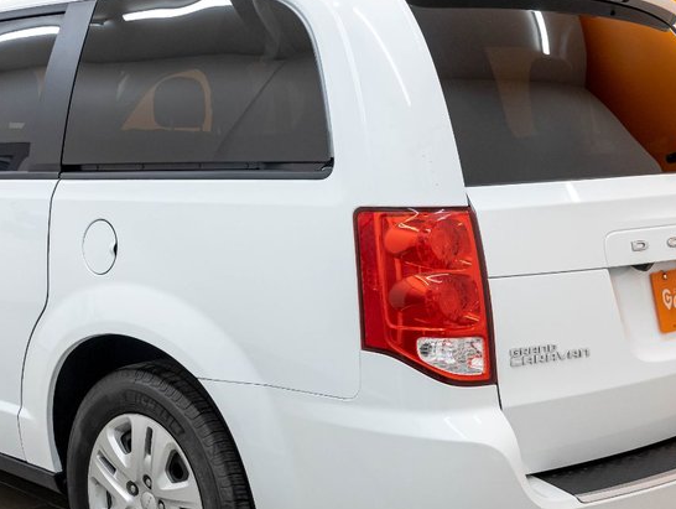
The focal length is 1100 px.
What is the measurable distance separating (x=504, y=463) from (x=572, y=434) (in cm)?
22

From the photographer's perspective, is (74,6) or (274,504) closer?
(274,504)

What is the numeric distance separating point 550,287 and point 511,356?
164 mm

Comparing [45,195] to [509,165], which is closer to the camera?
[509,165]

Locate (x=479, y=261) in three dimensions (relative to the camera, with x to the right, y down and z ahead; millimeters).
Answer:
(261, 14, 2065)

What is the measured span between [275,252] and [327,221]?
0.14m

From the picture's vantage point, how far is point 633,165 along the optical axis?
8.01 ft

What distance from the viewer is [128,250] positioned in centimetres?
252

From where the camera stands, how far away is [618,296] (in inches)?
88.9

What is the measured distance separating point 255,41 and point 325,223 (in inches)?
19.8

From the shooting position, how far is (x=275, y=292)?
7.29ft

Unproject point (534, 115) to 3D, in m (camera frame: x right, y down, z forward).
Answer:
(0.40, -0.28, 2.31)

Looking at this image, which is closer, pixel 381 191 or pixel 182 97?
pixel 381 191

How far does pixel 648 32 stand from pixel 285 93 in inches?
38.6

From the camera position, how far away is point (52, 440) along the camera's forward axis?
278 centimetres

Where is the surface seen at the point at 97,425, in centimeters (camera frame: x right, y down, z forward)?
(-58, 41, 262)

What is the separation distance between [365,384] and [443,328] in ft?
0.61

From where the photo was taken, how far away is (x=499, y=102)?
7.45ft

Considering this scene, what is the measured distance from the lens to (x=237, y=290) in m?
2.29

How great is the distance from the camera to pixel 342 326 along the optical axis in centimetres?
212

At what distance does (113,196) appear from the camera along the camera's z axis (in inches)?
102
